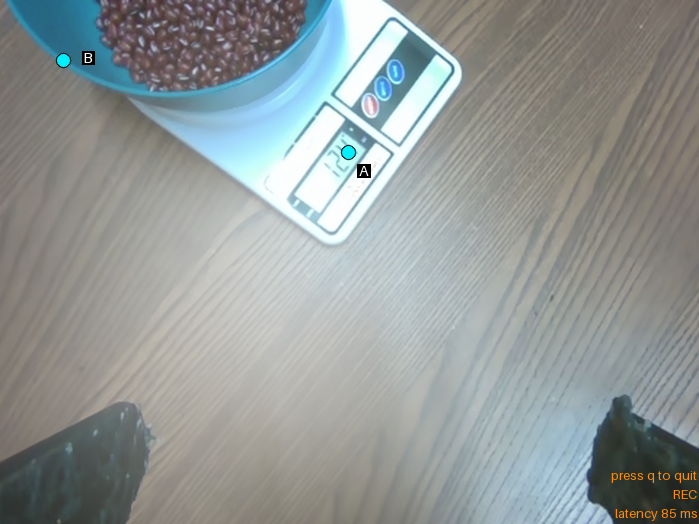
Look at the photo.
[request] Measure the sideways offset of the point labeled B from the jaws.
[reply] About 5.6 inches to the left.
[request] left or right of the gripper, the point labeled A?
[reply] Looks like left.
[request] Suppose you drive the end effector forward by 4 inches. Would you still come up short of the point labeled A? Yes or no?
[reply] Yes.
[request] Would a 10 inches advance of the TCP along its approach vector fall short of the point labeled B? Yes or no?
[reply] No.
